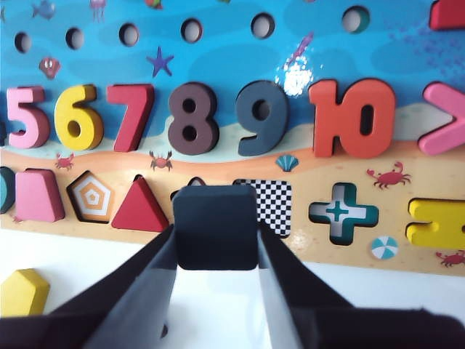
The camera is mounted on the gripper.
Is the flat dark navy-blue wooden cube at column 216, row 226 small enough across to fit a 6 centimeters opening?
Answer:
Yes
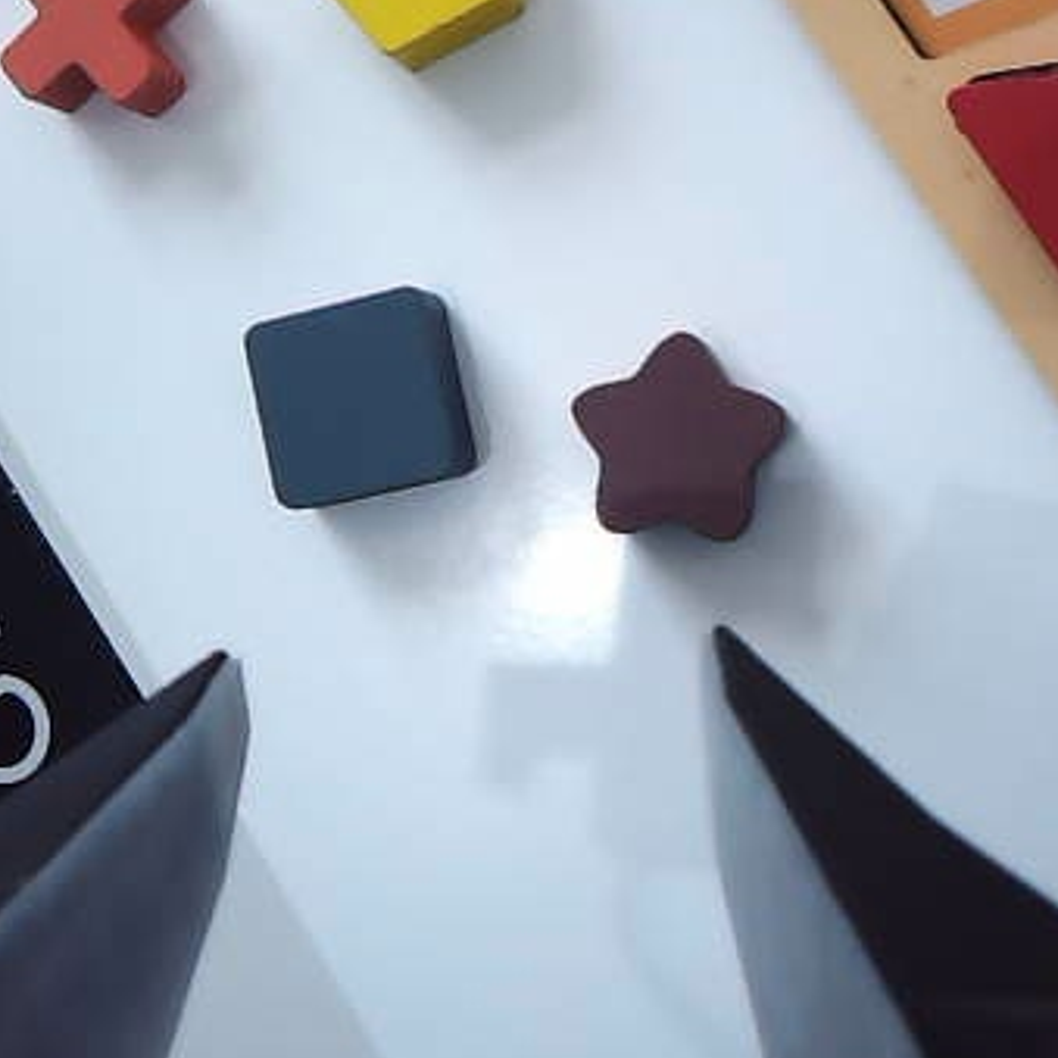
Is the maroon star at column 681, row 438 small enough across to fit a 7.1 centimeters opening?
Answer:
Yes
